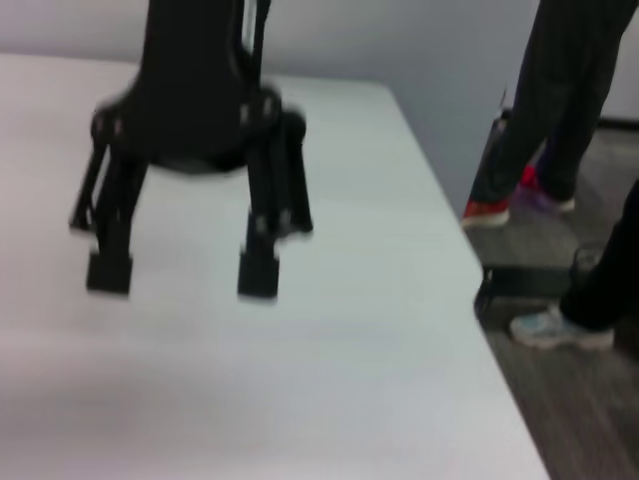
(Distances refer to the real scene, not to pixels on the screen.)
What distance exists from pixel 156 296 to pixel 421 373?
17.9 cm

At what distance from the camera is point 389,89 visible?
2.710 feet

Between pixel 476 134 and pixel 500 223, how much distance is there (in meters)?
1.094

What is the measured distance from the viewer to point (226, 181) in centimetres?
53.7

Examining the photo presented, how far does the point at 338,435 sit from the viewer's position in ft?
1.094

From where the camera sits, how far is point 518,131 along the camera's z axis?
5.576 ft

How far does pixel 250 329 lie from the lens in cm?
39.0

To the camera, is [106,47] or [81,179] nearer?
[81,179]

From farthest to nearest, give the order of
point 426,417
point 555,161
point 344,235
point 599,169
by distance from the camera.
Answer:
point 599,169, point 555,161, point 344,235, point 426,417

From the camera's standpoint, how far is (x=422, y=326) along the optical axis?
1.364ft

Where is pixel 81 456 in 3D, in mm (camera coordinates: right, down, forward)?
(-114, 105, 303)

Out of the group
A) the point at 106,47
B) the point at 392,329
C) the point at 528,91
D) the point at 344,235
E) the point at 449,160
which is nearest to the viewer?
the point at 392,329

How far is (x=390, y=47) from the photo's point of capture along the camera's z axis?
792mm

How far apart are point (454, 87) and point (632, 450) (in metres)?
0.897

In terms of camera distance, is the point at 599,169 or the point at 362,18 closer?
the point at 362,18

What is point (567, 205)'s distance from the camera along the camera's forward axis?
2.042 metres

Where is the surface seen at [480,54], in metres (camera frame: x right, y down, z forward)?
(0.223, -0.252, 0.816)

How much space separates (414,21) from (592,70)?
1.120m

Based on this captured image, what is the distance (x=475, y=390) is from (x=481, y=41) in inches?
22.50

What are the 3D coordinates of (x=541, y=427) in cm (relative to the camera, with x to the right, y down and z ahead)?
(47.9, 38.5, 128.8)

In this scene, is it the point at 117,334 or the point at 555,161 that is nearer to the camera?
the point at 117,334

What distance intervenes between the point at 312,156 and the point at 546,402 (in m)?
1.003

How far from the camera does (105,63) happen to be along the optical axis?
721 mm
